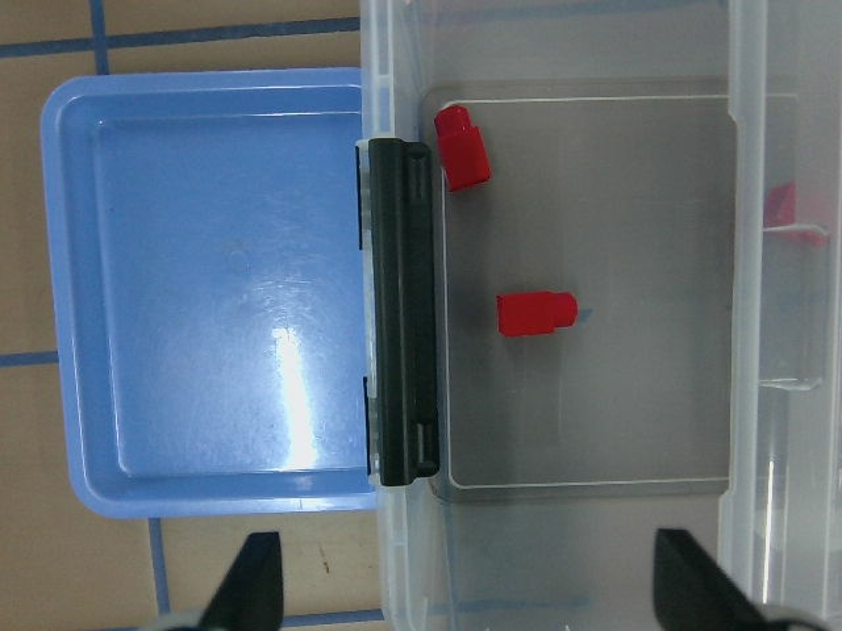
Is the fingertip distance to the red block near (536, 312) shorter than 60 centimetres?
yes

